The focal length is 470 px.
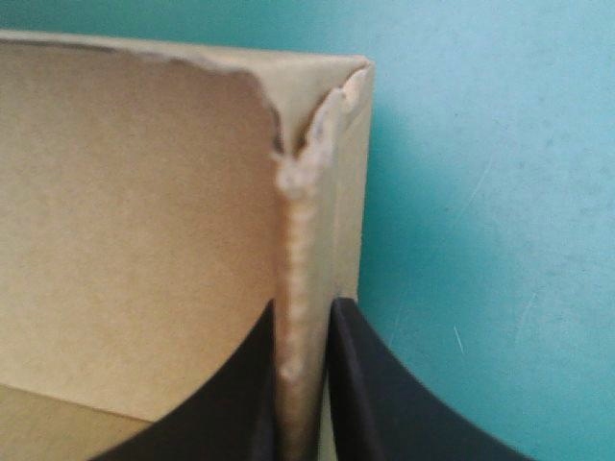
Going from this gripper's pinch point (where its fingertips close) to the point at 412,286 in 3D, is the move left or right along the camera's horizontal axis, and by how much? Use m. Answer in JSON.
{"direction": "right", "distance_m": 0.045}

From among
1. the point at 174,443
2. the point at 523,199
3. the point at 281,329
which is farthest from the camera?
the point at 523,199

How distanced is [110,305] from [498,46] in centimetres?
19.5

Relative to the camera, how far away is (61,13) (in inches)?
9.42

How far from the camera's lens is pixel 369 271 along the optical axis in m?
0.209

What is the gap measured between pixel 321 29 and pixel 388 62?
0.110ft

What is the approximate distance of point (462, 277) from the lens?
0.657ft

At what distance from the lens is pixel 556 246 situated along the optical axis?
0.190 metres

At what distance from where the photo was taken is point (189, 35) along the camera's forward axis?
0.222 metres

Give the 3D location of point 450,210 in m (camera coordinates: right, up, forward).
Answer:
(0.060, -0.001, 0.200)

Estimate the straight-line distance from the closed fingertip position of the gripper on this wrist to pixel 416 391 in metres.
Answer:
0.047

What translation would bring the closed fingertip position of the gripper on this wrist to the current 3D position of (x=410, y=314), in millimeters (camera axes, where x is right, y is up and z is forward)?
(44, -14, 85)

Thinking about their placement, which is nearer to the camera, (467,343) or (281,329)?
(281,329)

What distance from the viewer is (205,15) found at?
22.0 cm

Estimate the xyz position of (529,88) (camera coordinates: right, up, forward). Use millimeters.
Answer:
(88, 47, 189)

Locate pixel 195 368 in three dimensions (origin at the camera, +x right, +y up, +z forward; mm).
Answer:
(-48, -70, 208)

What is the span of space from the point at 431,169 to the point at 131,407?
0.554ft

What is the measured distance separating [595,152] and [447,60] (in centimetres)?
6.7

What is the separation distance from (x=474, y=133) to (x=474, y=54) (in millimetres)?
32

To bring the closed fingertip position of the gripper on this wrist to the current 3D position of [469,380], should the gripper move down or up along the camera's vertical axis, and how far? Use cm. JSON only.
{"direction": "down", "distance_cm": 4.1}

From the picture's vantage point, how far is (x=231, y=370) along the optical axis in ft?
0.277

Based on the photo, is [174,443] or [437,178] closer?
[174,443]

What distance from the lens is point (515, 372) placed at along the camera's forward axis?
0.197 meters

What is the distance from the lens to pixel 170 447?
0.199 ft

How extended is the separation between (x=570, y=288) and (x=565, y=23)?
0.340 ft

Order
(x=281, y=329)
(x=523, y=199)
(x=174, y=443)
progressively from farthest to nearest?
(x=523, y=199)
(x=281, y=329)
(x=174, y=443)

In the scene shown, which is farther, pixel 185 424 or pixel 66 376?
pixel 66 376
